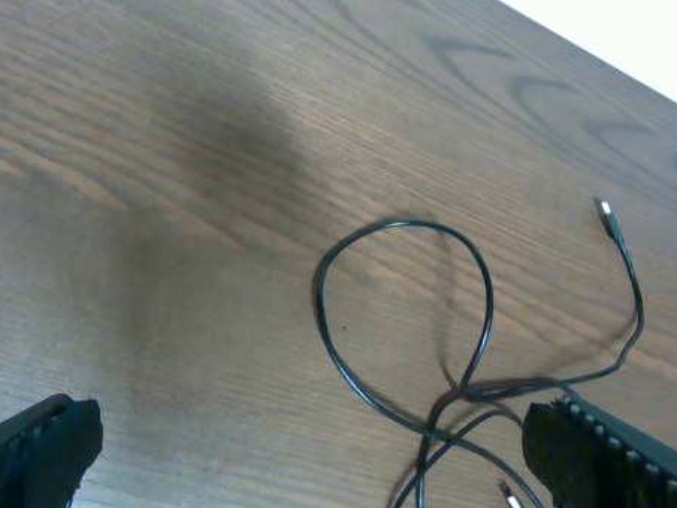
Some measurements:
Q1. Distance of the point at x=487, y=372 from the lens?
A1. 15.0 inches

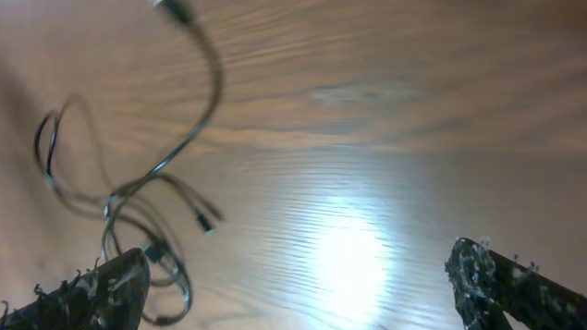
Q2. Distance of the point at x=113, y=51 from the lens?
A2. 13.2 inches

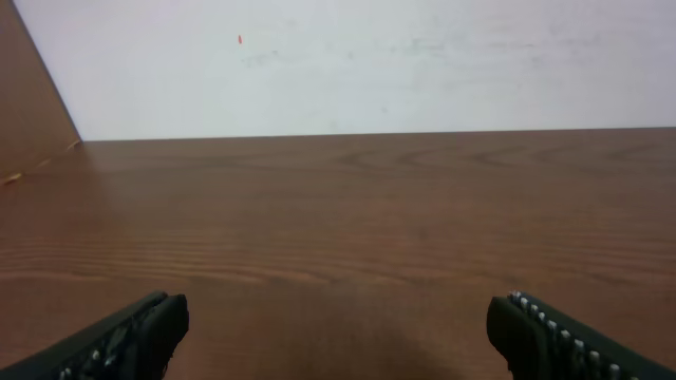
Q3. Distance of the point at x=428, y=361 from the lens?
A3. 9.9 inches

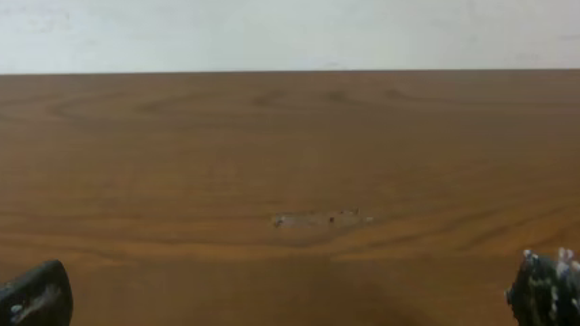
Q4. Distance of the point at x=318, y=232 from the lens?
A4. 13.7 inches

